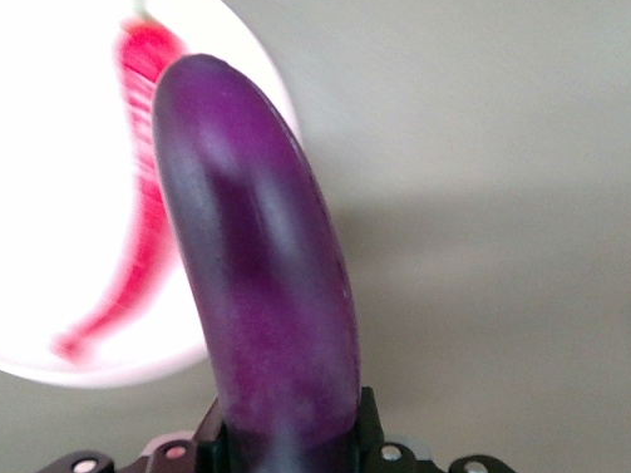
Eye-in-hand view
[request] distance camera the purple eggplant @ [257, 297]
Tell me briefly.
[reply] Around 4.1in.
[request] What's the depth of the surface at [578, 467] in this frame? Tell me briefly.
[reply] Estimated at 10.6in.
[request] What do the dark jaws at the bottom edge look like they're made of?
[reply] They look like black plastic or coated metal, with silvery screws.
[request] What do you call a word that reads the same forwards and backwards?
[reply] It is called a palindrome.
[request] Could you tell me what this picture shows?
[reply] A glossy purple eggplant is held up by a dark gripper, with a red chili pepper on a bright white plate behind it on a grey surface.
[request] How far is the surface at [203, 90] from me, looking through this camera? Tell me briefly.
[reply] The depth is 3.9in.
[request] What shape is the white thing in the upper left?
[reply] Round, like a disc
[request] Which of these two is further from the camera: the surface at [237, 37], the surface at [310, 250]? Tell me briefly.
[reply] The more distant is the surface at [237, 37].
